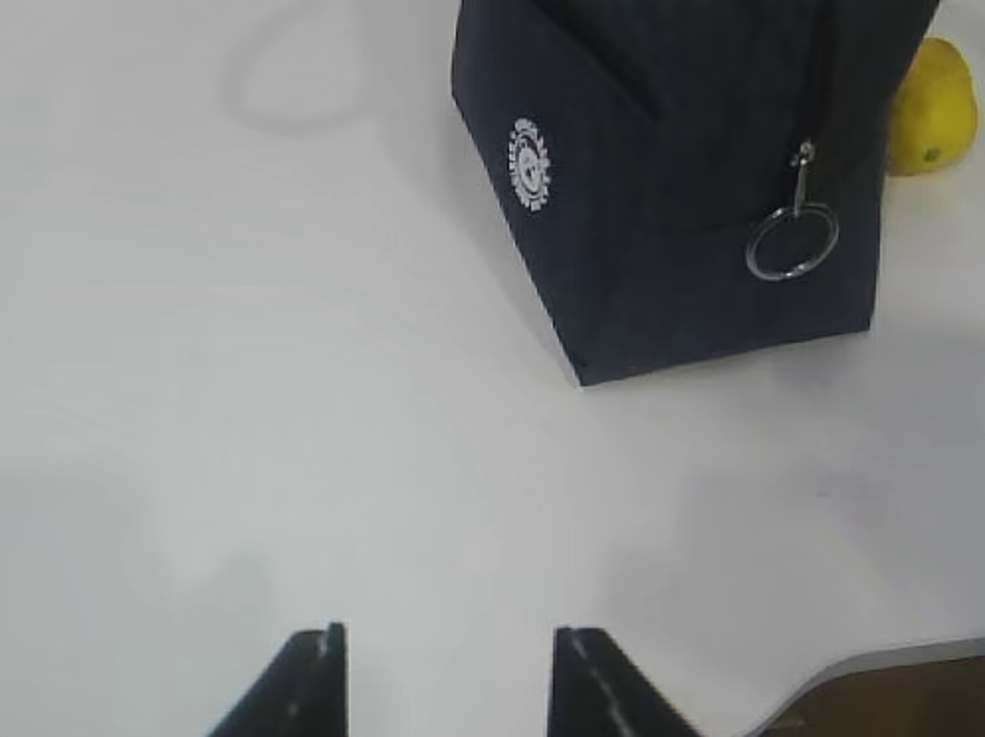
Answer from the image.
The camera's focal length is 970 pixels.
**Question:** Which is nearer to the fingertips of the gripper, the navy lunch bag at (688, 181) or the yellow lemon at (932, 109)?
**Answer:** The navy lunch bag

